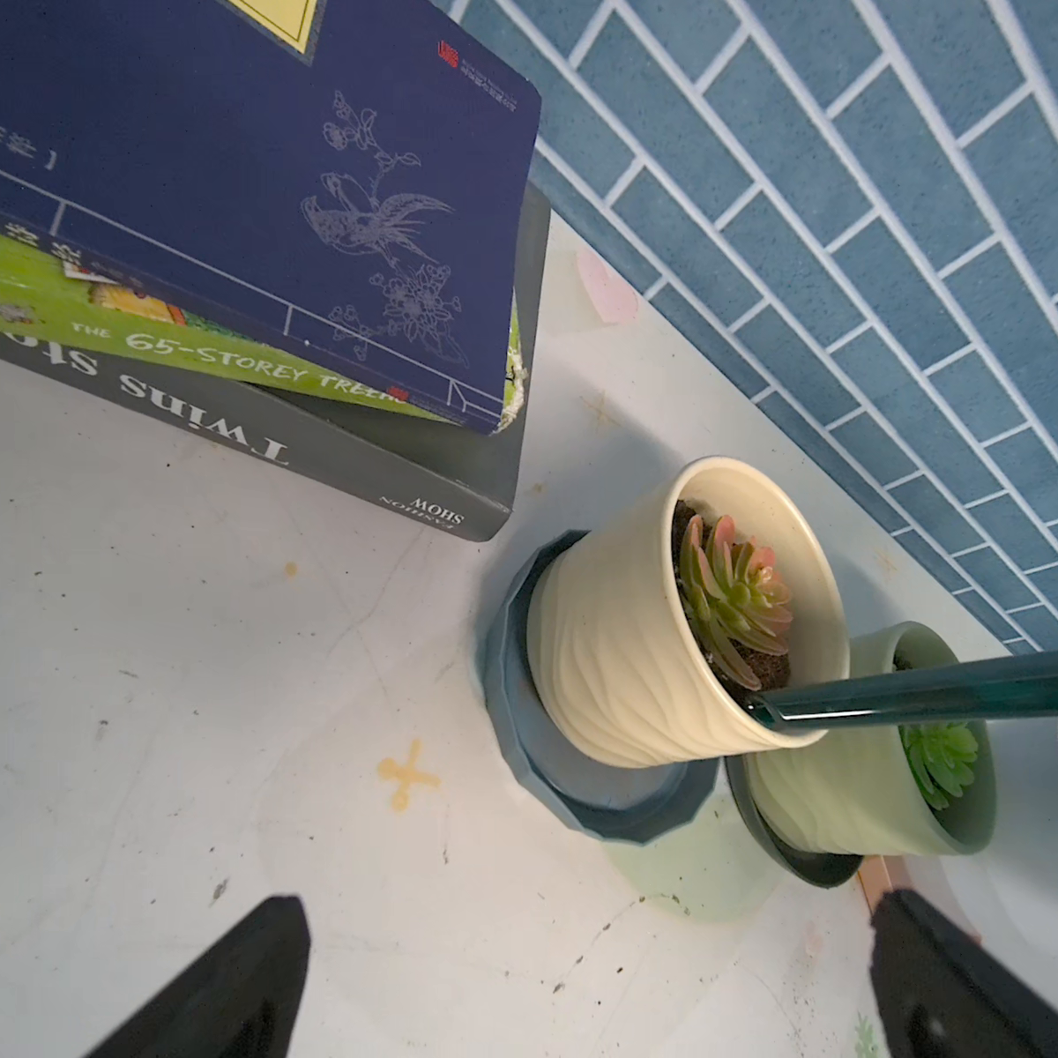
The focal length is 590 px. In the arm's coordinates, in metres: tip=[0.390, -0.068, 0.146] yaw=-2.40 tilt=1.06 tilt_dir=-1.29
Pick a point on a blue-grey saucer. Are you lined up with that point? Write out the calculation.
Blue-grey saucer: at (610, 802)
Going straight down, the gripper lands at: (323, 878)
Gap right in the picture: about 0.114 m
Gap up in the picture: about 0.025 m
Picture right, in the arm's axes = (cos(yaw), sin(yaw)) = (cos(-2.40), sin(-2.40)) = (-0.737, -0.675)
Picture up, in the arm's axes = (-sin(yaw), cos(yaw)) = (0.675, -0.737)
Move = gap right * picture right + gap up * picture up = 0.114 * (-0.737, -0.675) + 0.025 * (0.675, -0.737) = (-0.067, -0.095) m
New position = tip + move = (0.390, -0.068) + (-0.067, -0.095) = (0.323, -0.163) m
Length of the move = sqrt((-0.067)^2 + (-0.095)^2) = 0.116 m
Lined up (within 0.02 m)? 0.116 >= 0.02, so no
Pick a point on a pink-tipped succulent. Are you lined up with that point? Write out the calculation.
Pink-tipped succulent: at (733, 592)
Going straight down, the gripper lands at: (323, 878)
Gap right in the picture: about 0.102 m
Gap up in the picture: about 0.088 m
Picture right, in the arm's axes = (cos(yaw), sin(yaw)) = (cos(-2.40), sin(-2.40)) = (-0.737, -0.675)
Picture up, in the arm's axes = (-sin(yaw), cos(yaw)) = (0.675, -0.737)
Move = gap right * picture right + gap up * picture up = 0.102 * (-0.737, -0.675) + 0.088 * (0.675, -0.737) = (-0.016, -0.134) m
New position = tip + move = (0.390, -0.068) + (-0.016, -0.134) = (0.374, -0.202) m
Length of the move = sqrt((-0.016)^2 + (-0.134)^2) = 0.135 m
Lined up (within 0.02 m)? 0.135 >= 0.02, so no
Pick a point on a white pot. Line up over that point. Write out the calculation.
White pot: at (634, 696)
Going straight down, the gripper lands at: (323, 878)
Gap right in the picture: about 0.076 m
Gap up in the picture: about 0.053 m
Picture right, in the arm's axes = (cos(yaw), sin(yaw)) = (cos(-2.40), sin(-2.40)) = (-0.737, -0.675)
Picture up, in the arm's axes = (-sin(yaw), cos(yaw)) = (0.675, -0.737)
Move = gap right * picture right + gap up * picture up = 0.076 * (-0.737, -0.675) + 0.053 * (0.675, -0.737) = (-0.020, -0.090) m
New position = tip + move = (0.390, -0.068) + (-0.020, -0.090) = (0.370, -0.158) m
Length of the move = sqrt((-0.020)^2 + (-0.090)^2) = 0.092 m
Lined up before moving (within 0.02 m)? 0.092 >= 0.02, so no
